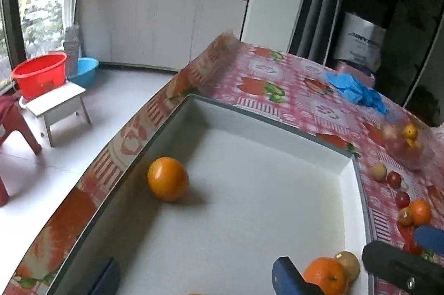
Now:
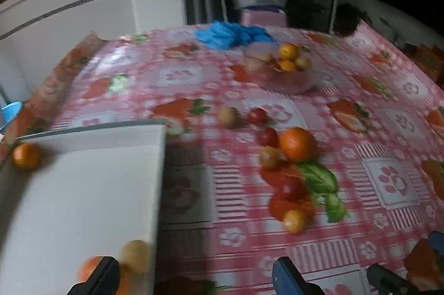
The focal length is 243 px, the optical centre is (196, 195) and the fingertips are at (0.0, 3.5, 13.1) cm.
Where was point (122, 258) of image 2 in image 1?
[346, 265]
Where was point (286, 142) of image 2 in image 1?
[415, 209]
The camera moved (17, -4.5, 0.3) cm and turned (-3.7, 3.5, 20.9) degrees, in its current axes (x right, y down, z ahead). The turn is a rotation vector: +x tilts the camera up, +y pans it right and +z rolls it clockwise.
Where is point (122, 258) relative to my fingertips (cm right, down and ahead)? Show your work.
Same point in image 1: (346, 265)
Lens distortion: too large to triangulate
Depth by eye ≈ 17.1 cm
Right of the camera ≈ -5.5 cm
Down from the camera ≈ 4.7 cm
From the fingertips = (right, down, depth) - fingertips = (-5.5, 4.7, 17.1) - (0.0, 3.5, 13.1) = (-5.5, 1.2, 4.0) cm
Between the fingers? no
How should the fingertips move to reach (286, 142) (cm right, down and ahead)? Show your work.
Same point in image 1: (415, 209)
Lens distortion: too large to triangulate
Depth by eye ≈ 22.8 cm
Right of the camera ≈ 9.1 cm
Down from the camera ≈ -5.4 cm
From the fingertips = (right, down, depth) - fingertips = (9.1, -5.4, 22.8) - (0.0, 3.5, 13.1) = (9.1, -8.9, 9.7) cm
Between the fingers? no
